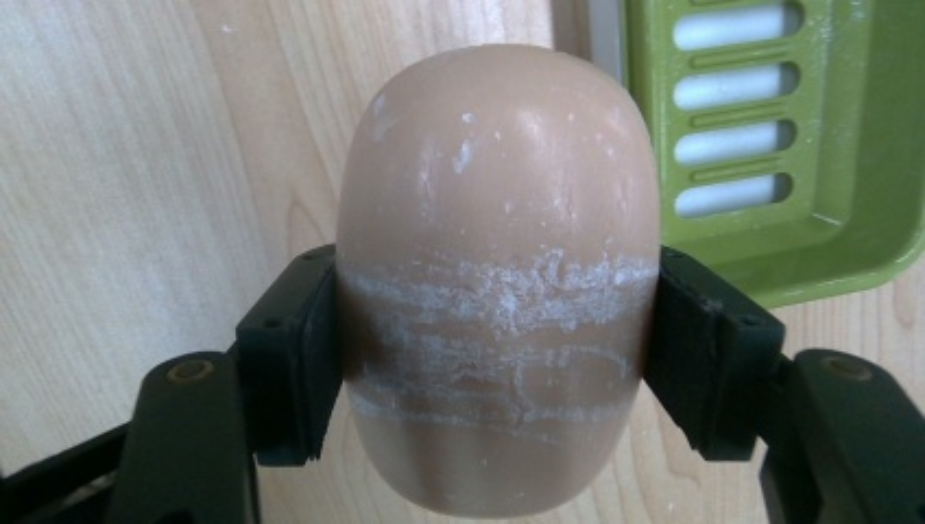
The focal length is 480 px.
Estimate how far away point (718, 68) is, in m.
0.142
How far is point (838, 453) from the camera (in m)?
0.049
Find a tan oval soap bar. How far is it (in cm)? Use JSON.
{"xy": [498, 223], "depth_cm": 6.1}
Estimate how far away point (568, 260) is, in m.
0.063
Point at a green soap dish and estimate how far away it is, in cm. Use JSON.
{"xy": [775, 84], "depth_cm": 14.5}
